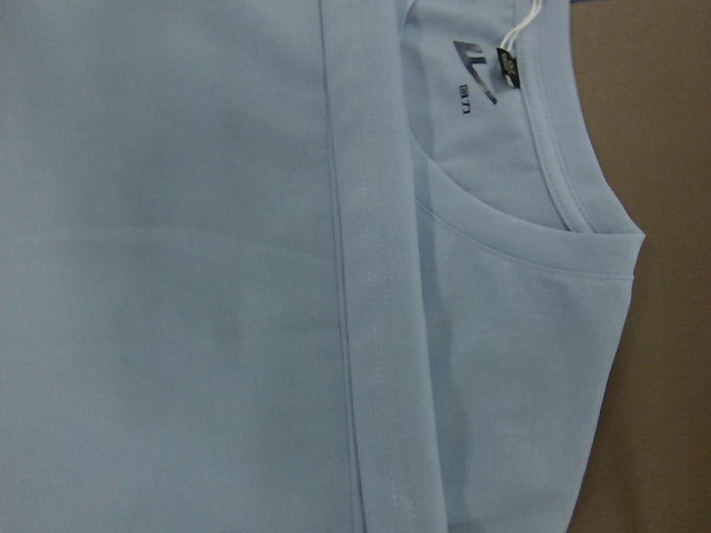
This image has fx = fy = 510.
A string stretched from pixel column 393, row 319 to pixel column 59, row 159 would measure 18.7 cm.
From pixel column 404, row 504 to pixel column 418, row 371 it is 5.5 cm.
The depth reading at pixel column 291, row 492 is 21.9 cm.
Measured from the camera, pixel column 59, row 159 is 25.9 cm away.
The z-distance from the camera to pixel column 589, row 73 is 23.2 cm.
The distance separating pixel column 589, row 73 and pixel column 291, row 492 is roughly 22.7 cm.
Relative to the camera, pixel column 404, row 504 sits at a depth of 21.3 cm.
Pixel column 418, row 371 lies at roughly 22.1 cm from the camera.
